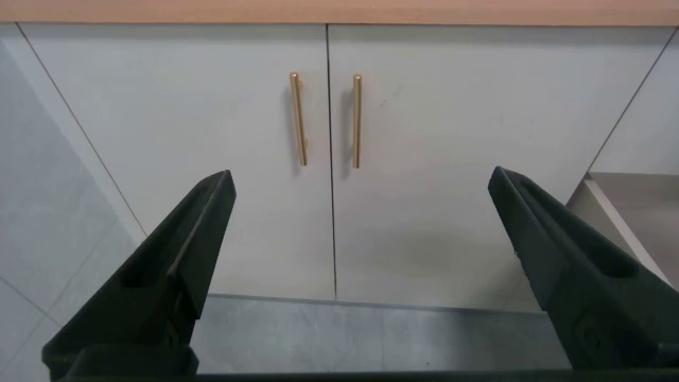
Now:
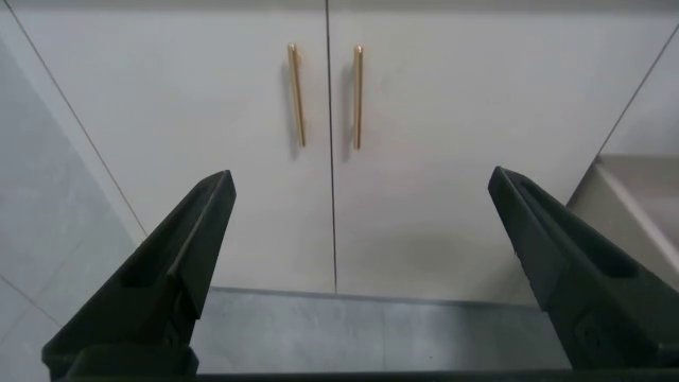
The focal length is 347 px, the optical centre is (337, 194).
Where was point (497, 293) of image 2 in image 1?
[492, 300]
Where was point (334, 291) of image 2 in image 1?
[334, 297]
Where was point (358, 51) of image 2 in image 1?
[357, 80]
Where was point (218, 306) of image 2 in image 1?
[221, 312]
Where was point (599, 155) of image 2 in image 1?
[589, 171]
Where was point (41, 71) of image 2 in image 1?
[54, 94]
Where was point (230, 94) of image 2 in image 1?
[235, 116]
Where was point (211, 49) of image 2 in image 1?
[217, 74]
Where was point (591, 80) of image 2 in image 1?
[579, 104]
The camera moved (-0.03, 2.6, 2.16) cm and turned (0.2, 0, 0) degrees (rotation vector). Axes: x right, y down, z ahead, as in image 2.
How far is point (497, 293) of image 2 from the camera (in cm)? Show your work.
Same point in image 1: (492, 300)
Lens distortion: small
Corrected for the turn = (492, 300) rotated by (-0.2, 0, 0) degrees = (492, 301)
Shift in y = 301 − 293 = 8 px, too small to triangulate
Estimated depth ≈ 77.3 cm
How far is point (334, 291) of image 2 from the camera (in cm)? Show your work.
Same point in image 1: (334, 297)
Lens distortion: small
Corrected for the turn = (334, 297) rotated by (-0.2, 0, 0) degrees = (334, 298)
Shift in y = 298 − 291 = 7 px, too small to triangulate
Estimated depth ≈ 81.2 cm
